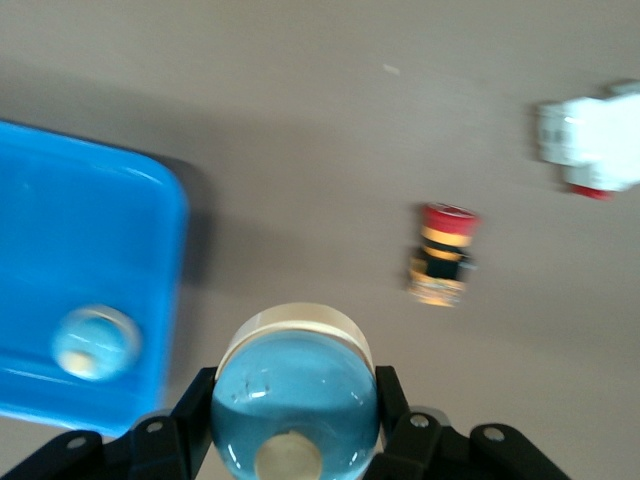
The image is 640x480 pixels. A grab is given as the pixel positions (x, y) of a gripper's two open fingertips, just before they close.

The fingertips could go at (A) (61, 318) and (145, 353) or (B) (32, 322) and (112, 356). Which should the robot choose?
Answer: A

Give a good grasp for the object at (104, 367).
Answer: [[67, 307], [139, 368]]

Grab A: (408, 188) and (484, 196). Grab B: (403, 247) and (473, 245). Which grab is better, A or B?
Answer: B

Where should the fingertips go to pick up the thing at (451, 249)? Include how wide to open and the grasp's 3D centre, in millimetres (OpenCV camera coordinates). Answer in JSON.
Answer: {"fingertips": [[404, 247], [471, 255]], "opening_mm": 57, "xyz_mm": [95, 8, 319]}

